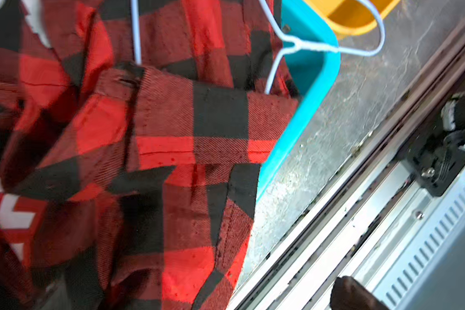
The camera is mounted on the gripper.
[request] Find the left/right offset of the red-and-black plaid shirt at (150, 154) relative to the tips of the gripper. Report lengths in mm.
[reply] For the red-and-black plaid shirt at (150, 154): 27 millimetres to the left.
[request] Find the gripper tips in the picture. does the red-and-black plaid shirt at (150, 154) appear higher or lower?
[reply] The red-and-black plaid shirt at (150, 154) is higher in the picture.
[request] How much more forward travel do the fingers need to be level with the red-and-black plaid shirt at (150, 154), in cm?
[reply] 6.5 centimetres ahead.
